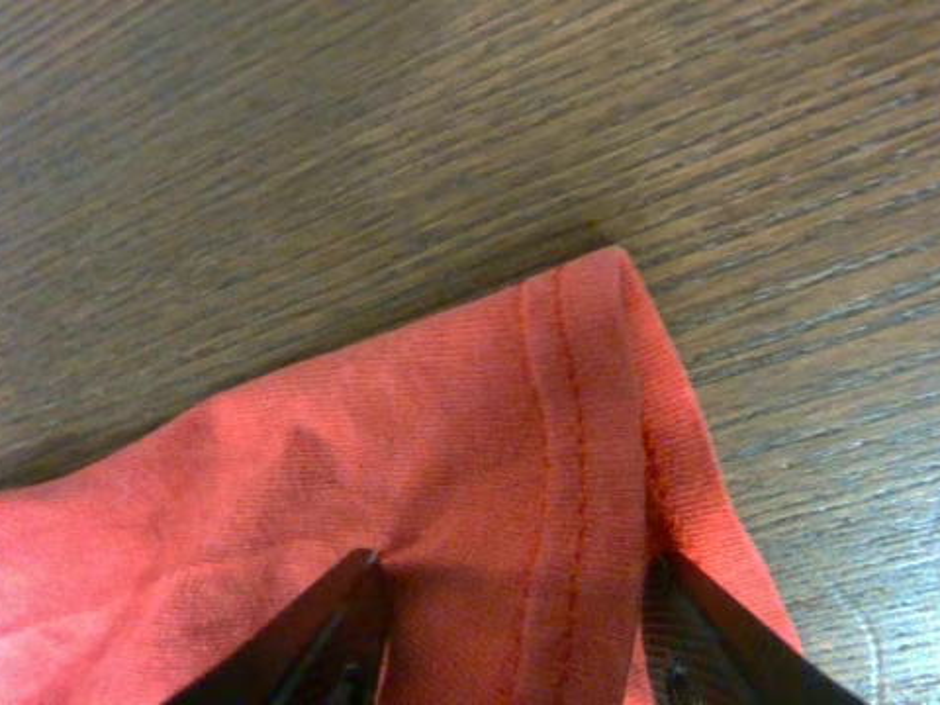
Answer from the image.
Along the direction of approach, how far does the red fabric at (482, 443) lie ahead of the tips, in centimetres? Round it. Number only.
1
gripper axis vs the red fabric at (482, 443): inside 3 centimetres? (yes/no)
yes
